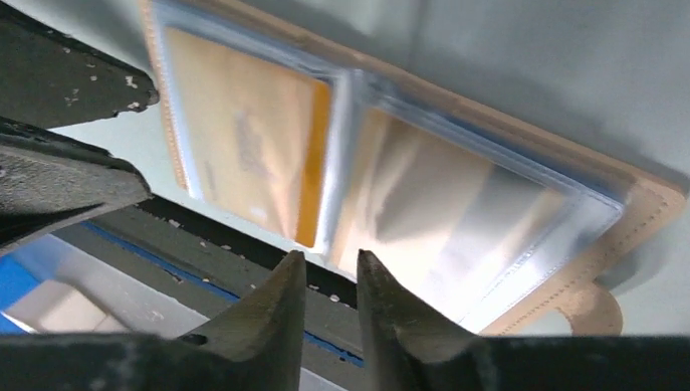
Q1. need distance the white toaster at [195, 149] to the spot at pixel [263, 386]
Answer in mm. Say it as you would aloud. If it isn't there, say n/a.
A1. n/a

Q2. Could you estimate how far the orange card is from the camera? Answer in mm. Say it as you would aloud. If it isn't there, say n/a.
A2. One hundred sixty-three millimetres

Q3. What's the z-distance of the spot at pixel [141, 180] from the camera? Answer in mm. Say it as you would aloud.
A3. One hundred twenty millimetres

